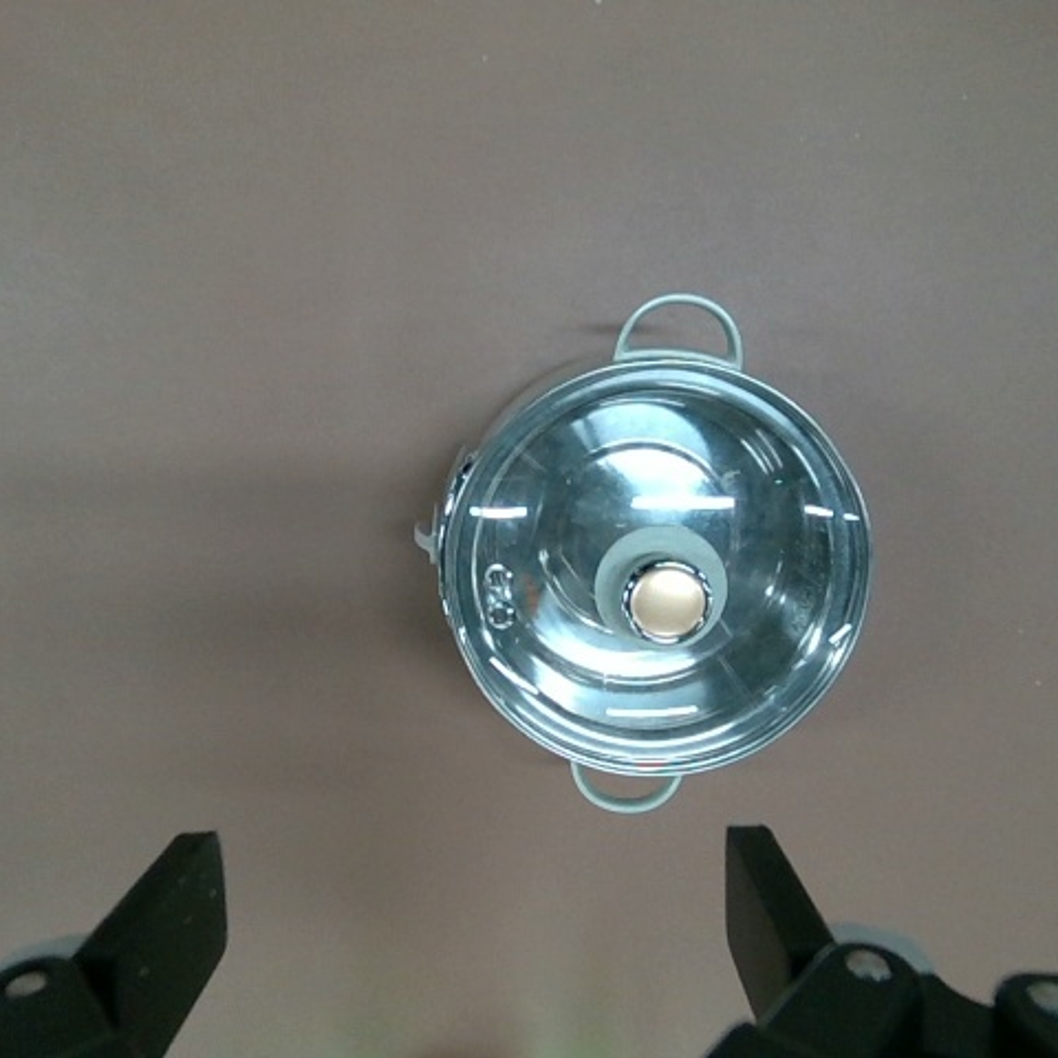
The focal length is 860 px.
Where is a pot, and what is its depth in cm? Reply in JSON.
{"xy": [655, 585], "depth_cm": 43.3}
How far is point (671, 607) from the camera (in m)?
0.431
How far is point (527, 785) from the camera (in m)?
0.650
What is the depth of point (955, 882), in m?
0.658
